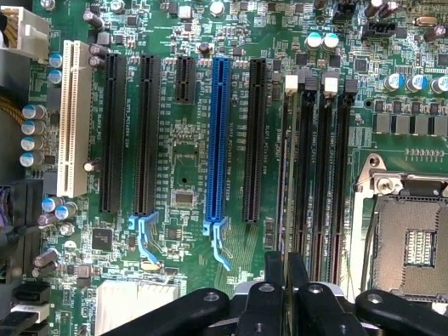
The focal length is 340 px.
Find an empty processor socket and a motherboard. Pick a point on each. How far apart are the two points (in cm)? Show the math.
Empty processor socket: pixel (424, 247), depth ~ 18.7 cm
Motherboard: pixel (185, 156), depth ~ 19.5 cm
Gap across the image ~ 14.5 cm
Depth gap = 19.5 - 18.7 = 0.8 cm
Distance = sqrt(gap across the image**2 + depth gap**2) = sqrt(14.5**2 + 0.8**2) = 14.5 cm
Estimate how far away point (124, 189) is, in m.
0.195
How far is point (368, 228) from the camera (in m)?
0.189
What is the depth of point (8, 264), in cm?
17.4
